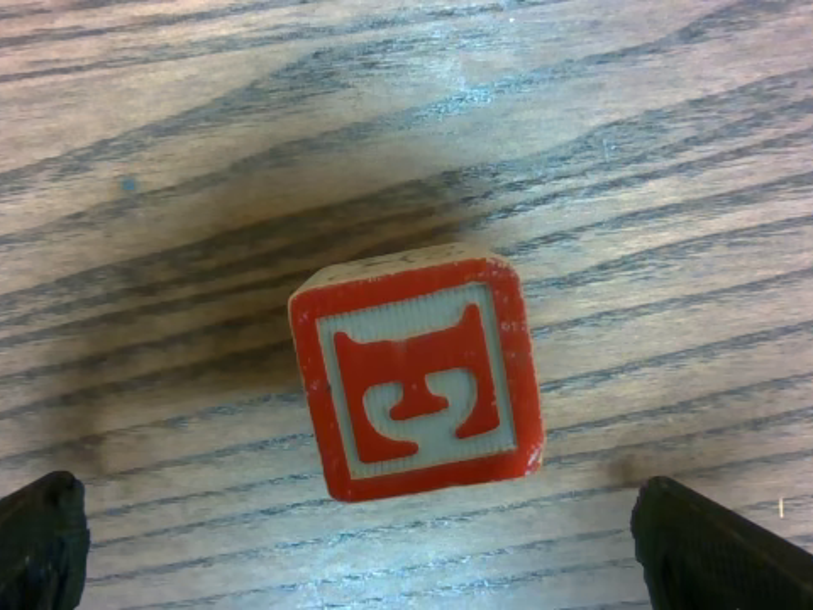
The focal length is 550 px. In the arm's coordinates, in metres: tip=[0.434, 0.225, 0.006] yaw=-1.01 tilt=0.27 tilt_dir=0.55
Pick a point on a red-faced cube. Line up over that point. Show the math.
Red-faced cube: pixel (409, 324)
Spot straight below the gripper: (371, 473)
Gap right in the picture ≈ 0.004 m
Gap up in the picture ≈ 0.035 m
Picture right, in the arm's axes = (cos(yaw), sin(yaw)) = (cos(-1.01), sin(-1.01)) = (0.532, -0.847)
Picture up, in the arm's axes = (-sin(yaw), cos(yaw)) = (0.847, 0.532)
Move = gap right × picture right + gap up × picture up = 0.004 × (0.532, -0.847) + 0.035 × (0.847, 0.532) = (0.032, 0.015) m
New position = tip + move = (0.434, 0.225) + (0.032, 0.015) = (0.466, 0.240) m
Length of the move = √(0.032² + 0.015²) = 0.035 m
Already lined up (within 0.02 m)? 0.035 ≥ 0.02, so no
